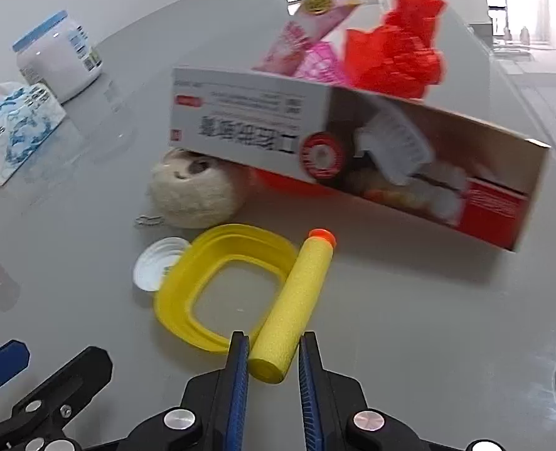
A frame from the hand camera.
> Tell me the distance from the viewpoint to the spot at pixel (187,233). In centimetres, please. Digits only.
25.8
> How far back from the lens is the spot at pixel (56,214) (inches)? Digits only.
13.7
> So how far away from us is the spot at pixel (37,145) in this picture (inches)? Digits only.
20.0
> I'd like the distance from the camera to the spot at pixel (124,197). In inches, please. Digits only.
12.6
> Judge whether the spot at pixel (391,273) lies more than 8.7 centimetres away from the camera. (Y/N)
Y
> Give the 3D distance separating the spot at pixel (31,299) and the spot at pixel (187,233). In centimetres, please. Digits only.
15.6
